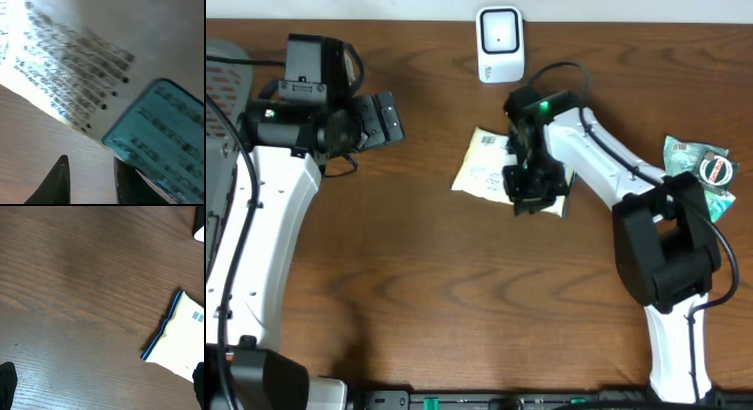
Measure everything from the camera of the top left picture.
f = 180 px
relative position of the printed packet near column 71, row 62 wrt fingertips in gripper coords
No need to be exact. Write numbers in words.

left by one centimetre, up by five centimetres, forward by two centimetres

